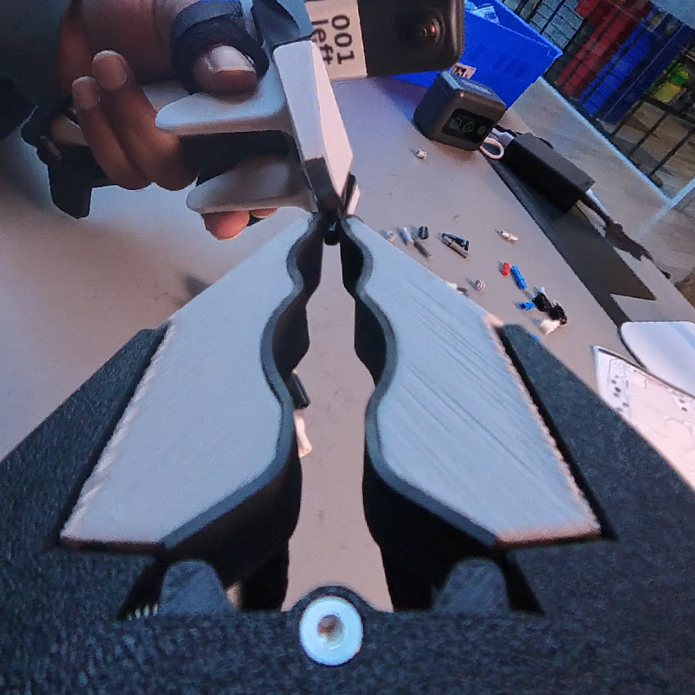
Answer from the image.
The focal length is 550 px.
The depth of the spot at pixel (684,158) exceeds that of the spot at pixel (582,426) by four hundred forty-four centimetres.
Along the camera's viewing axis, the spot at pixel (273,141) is twenty-one centimetres out.
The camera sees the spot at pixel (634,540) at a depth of seven centimetres.
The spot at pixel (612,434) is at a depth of eight centimetres.
